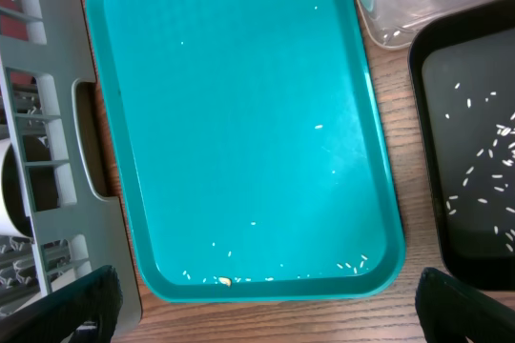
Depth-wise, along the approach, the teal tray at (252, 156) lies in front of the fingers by 21.8 centimeters.
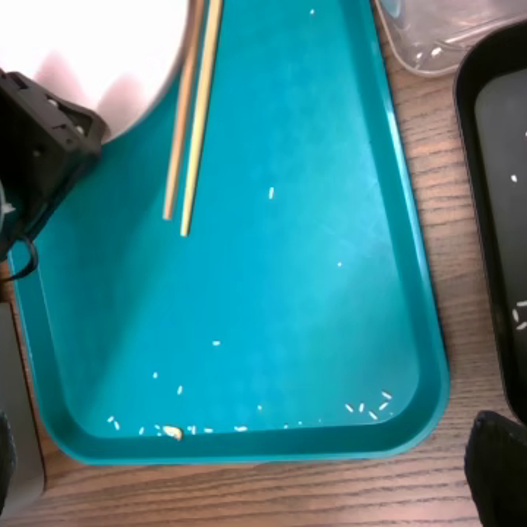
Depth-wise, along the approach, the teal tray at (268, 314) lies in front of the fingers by 18.8 centimeters.
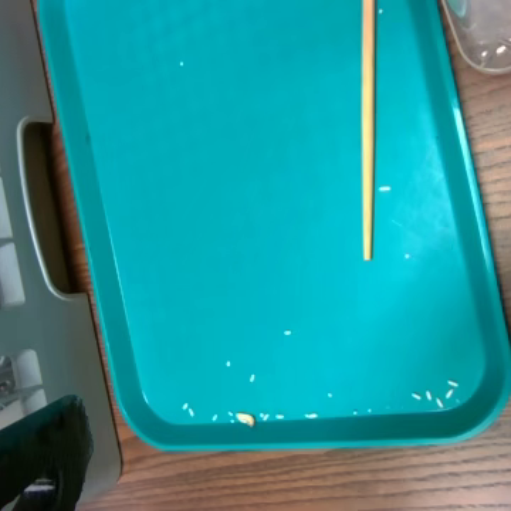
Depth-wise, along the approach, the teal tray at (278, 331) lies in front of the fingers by 19.7 centimeters.
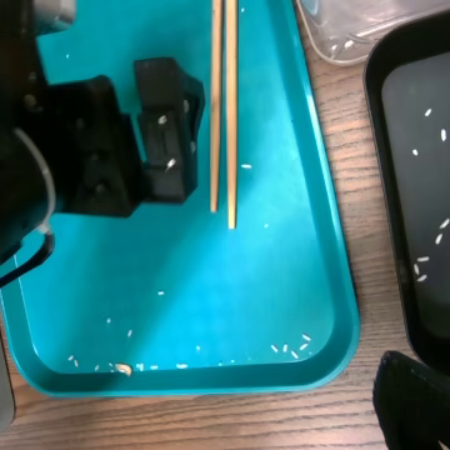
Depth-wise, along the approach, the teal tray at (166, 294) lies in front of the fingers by 19.3 centimeters.
